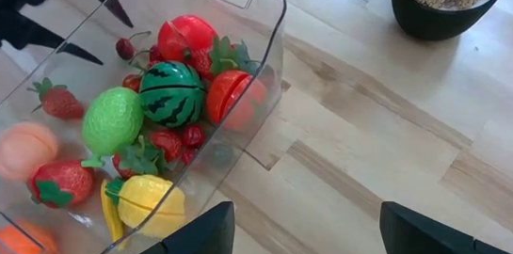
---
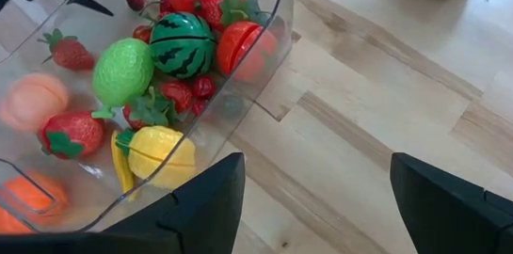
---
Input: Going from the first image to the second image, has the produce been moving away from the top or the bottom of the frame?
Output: the bottom
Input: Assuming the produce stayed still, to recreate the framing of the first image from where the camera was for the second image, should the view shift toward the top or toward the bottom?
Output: toward the top
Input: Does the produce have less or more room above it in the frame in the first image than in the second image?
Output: more
